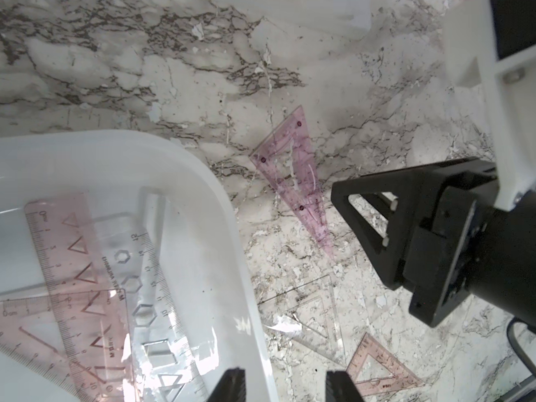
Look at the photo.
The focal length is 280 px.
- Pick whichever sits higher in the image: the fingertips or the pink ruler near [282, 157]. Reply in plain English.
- The pink ruler near [282, 157] is higher in the image.
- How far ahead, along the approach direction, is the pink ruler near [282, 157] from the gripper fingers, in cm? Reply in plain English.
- The fingertips would draw level with the pink ruler near [282, 157] after a forward move of 17.2 centimeters.
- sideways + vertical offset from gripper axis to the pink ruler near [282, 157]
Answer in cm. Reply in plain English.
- Aligning the claw with the pink ruler near [282, 157] in the gripper's frame takes 0.1 centimeters to the left and 3.1 centimeters up.
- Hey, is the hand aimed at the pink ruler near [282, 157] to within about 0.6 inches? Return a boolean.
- False
